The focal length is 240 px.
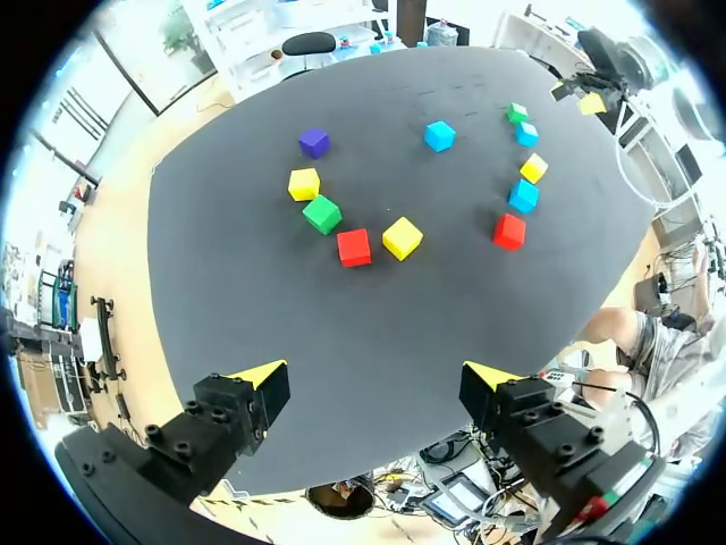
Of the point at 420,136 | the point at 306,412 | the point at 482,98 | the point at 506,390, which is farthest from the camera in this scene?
the point at 482,98

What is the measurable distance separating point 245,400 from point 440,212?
10.83 inches

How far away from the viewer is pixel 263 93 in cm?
35.5

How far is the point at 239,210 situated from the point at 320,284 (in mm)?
167

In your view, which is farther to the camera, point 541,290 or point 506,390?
point 541,290

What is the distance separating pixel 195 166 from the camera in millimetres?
319

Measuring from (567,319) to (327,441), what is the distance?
343 millimetres

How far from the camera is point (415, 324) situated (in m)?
0.250

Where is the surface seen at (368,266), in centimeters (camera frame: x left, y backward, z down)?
(0.6, -26.6, -1.3)

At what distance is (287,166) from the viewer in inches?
11.91

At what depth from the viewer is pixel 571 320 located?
0.241 metres

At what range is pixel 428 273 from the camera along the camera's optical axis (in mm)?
262

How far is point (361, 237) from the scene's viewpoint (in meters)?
0.242

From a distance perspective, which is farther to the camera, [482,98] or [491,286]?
[482,98]

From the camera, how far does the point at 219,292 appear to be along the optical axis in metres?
0.266

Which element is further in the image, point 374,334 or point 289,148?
point 289,148

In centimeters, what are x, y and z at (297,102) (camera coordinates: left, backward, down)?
(14.1, -33.8, -32.3)

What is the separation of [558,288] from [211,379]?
0.361m

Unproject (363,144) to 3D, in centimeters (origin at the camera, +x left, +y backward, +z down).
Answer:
(1.5, -30.5, -19.1)

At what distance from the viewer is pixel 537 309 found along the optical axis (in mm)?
247

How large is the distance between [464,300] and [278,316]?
0.696 feet

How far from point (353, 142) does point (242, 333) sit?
299 millimetres

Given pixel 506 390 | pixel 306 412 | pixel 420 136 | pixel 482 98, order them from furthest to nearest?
pixel 482 98, pixel 420 136, pixel 306 412, pixel 506 390
